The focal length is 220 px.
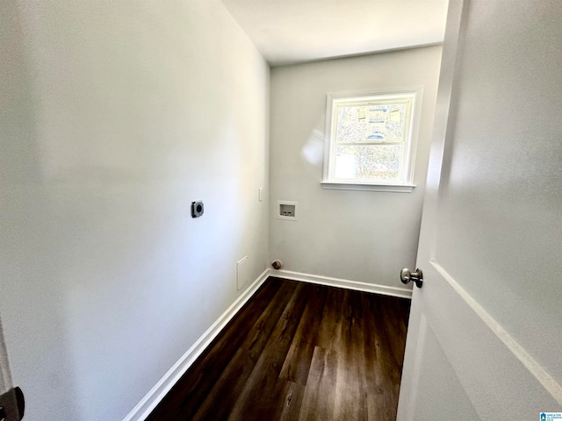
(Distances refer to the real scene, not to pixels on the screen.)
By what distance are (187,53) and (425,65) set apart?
6.60 feet

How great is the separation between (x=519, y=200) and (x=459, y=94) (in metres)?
0.39

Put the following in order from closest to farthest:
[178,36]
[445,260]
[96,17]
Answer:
[445,260] < [96,17] < [178,36]

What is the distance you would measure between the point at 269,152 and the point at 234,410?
220cm

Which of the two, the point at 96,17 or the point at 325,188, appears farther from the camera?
the point at 325,188

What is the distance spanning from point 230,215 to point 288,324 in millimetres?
1047

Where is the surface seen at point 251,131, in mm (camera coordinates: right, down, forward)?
(-281, -759, 2098)

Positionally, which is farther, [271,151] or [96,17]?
[271,151]

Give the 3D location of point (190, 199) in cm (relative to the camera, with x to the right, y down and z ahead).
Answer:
(-57, -7, 137)

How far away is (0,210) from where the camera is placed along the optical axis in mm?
615

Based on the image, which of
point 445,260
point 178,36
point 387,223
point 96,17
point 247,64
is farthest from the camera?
point 387,223

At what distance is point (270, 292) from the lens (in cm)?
237

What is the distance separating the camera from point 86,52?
794mm

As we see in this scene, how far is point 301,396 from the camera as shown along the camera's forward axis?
127 centimetres

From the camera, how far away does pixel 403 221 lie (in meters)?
2.21

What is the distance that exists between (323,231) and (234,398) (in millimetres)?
1658

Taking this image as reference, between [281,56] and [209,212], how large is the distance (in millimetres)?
1727

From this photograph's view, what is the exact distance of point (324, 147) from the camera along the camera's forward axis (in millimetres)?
2348

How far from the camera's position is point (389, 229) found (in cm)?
226

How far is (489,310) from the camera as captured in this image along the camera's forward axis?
447 millimetres

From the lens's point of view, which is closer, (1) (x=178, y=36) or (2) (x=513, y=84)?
(2) (x=513, y=84)

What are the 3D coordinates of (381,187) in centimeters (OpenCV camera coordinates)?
(101, -23, 221)

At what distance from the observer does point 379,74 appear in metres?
2.10
